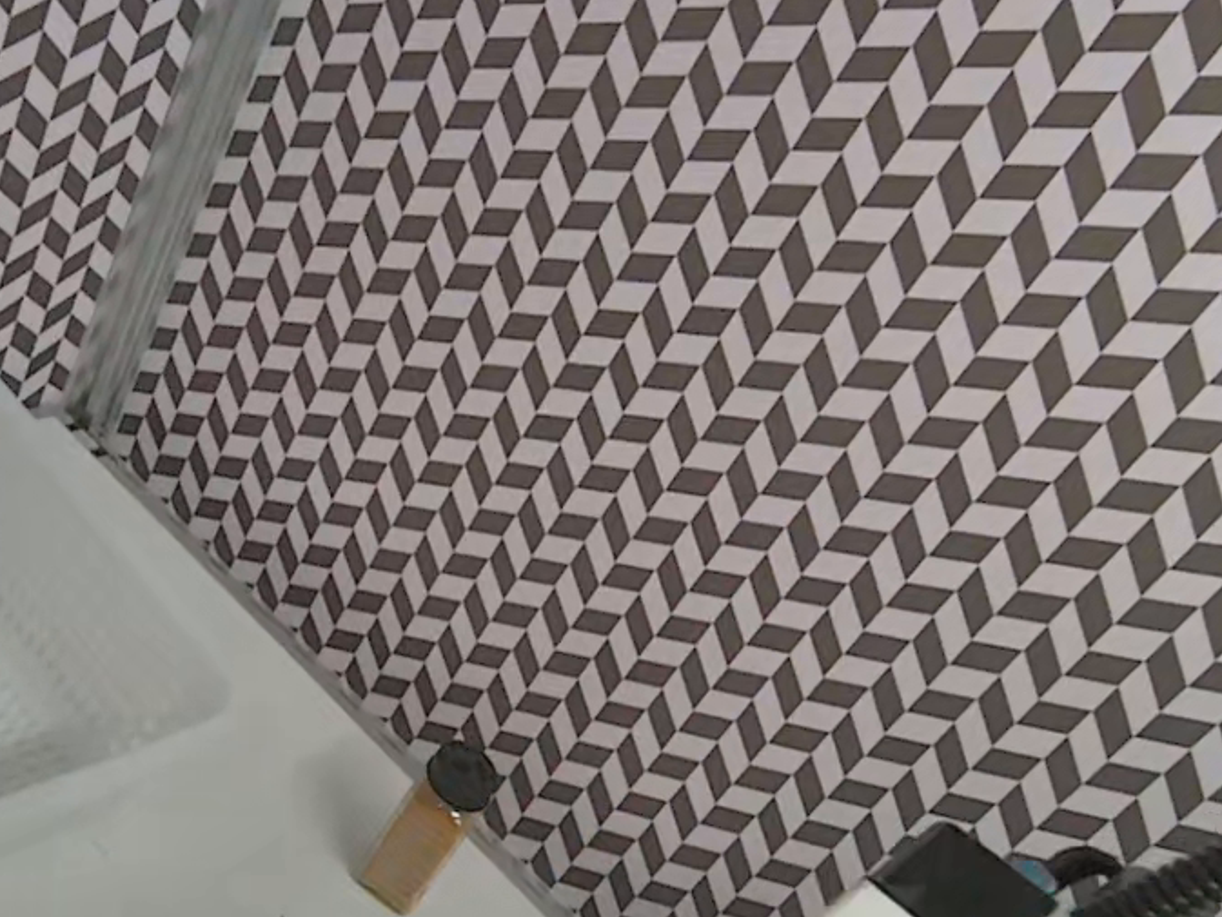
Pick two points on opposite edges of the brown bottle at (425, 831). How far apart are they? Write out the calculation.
Real size: about 11.3 cm
Endpoints: (379, 901), (480, 750)
Size in the image = sqrt((480 - 379)^2 + (901 - 750)^2) = 182 px
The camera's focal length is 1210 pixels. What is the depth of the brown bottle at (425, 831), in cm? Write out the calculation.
Distance from the camera = focal length * real size / size in the image = 1210 * 11.3 / 182 = 75.1 cm
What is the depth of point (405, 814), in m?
0.724
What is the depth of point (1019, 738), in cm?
71.1
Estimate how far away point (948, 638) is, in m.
0.716
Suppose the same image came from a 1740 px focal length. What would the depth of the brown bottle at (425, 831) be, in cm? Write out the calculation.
Distance from the camera = focal length * real size / size in the image = 1740 * 11.3 / 182 = 108.0 cm
